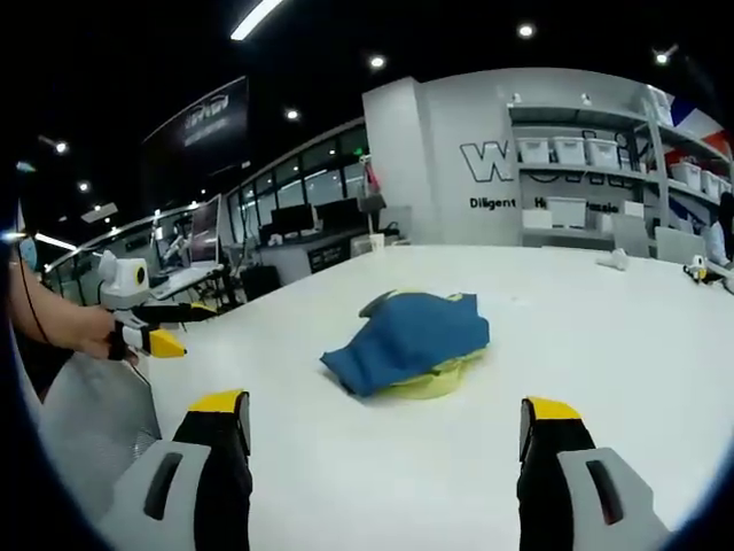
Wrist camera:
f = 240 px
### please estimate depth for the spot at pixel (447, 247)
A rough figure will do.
Roughly 107 centimetres from the viewpoint.

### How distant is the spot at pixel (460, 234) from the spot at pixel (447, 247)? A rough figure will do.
Around 177 centimetres, point to point.

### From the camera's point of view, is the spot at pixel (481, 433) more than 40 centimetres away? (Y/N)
N

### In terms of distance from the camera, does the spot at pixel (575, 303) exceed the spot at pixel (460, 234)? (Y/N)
N

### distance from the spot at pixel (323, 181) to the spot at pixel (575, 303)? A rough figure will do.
About 446 centimetres apart.

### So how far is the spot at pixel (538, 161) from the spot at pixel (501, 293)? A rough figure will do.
180 centimetres

